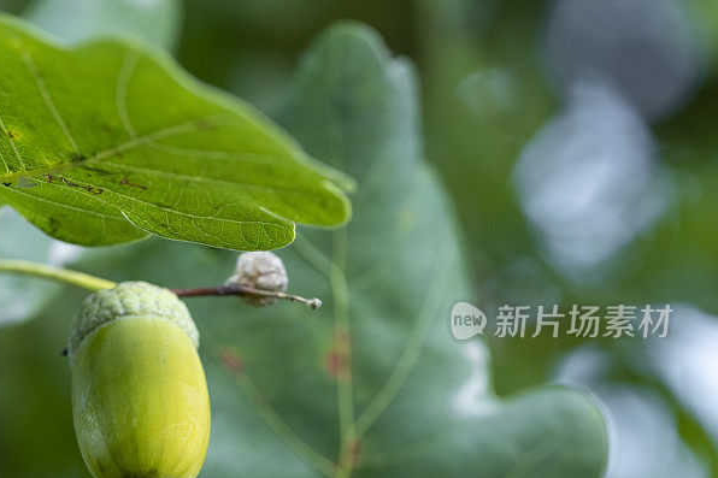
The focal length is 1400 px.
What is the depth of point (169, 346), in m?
0.16
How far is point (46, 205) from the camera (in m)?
0.16
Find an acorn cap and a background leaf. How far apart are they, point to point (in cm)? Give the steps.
Acorn cap: pixel (129, 307), depth ~ 16.6 cm
Background leaf: pixel (362, 411), depth ~ 22.6 cm
Gap across the image ~ 3.7 cm
Depth gap = 22.6 - 16.6 = 6.0 cm
Straight-line distance = sqrt(gap across the image**2 + depth gap**2) = sqrt(3.7**2 + 6.0**2) = 7.0 cm
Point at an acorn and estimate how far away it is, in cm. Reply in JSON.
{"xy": [139, 393], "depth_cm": 15.8}
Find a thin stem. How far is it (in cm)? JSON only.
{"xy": [92, 281], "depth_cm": 17.4}
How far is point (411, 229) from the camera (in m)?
0.23
